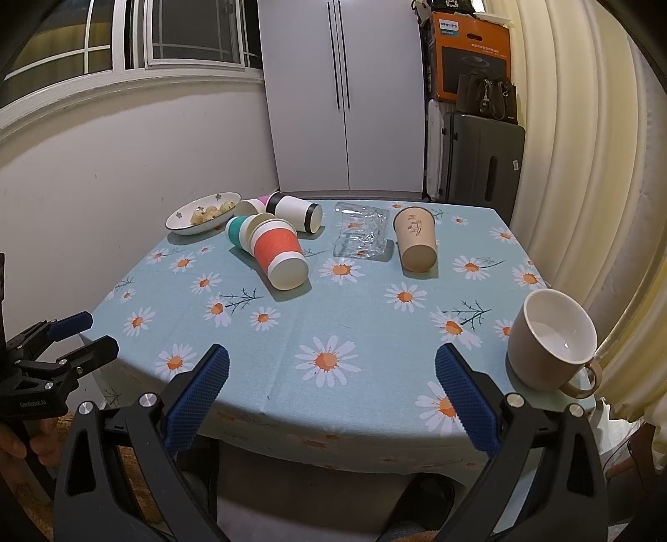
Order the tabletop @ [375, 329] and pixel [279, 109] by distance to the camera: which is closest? It's the tabletop @ [375, 329].
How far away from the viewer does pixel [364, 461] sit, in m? Approximately 0.255 metres.
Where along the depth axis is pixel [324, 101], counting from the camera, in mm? 1318 millimetres from the camera.
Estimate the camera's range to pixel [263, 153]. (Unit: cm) It's 150.0 centimetres away.
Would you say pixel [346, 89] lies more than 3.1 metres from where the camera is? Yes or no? No
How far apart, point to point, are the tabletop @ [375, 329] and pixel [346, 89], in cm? Roughly 153.8 centimetres in a straight line.
